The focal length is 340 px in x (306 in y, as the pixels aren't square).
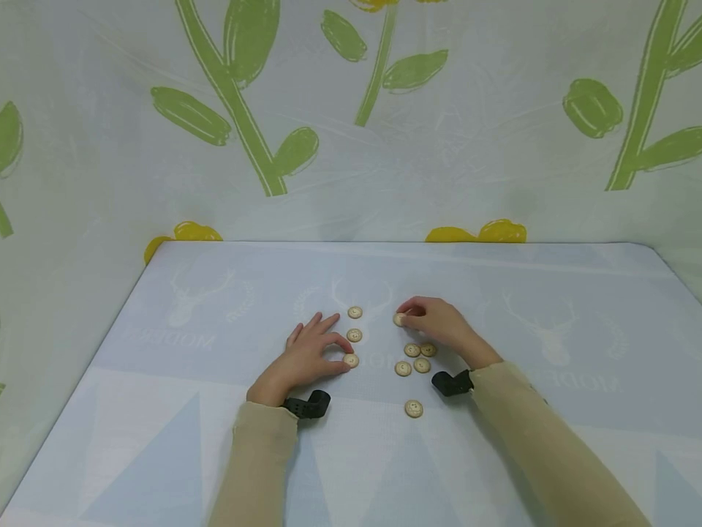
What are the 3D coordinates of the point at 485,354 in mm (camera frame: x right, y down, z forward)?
(170, 127, 441)

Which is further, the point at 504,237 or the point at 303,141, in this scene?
the point at 504,237

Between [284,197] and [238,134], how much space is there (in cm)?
14.0

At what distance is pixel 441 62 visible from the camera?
1.534ft

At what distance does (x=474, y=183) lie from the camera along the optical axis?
620 millimetres

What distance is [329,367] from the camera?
483 millimetres

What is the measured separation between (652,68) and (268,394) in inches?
28.25

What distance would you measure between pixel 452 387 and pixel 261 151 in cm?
49.8

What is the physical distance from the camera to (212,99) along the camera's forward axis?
503 millimetres

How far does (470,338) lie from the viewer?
0.460m

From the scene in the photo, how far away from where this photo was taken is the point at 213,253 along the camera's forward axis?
2.256ft

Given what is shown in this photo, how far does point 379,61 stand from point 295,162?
209 millimetres

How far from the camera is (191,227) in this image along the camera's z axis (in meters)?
0.679

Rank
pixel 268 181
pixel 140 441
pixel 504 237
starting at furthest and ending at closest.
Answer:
pixel 504 237 > pixel 268 181 > pixel 140 441

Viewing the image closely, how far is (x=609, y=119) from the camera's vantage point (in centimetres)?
55.2

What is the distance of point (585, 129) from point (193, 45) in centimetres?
60.2

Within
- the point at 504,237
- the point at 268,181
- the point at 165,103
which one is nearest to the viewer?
the point at 165,103

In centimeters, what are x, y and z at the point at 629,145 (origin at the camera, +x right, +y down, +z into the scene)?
(45.3, -21.3, 57.6)

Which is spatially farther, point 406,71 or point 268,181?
point 268,181

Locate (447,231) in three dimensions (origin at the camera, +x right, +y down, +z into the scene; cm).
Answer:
(19.3, -7.2, 69.6)

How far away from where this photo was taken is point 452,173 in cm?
60.1

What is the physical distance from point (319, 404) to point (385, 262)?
335 mm

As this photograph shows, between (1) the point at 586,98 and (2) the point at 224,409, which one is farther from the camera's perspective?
(1) the point at 586,98
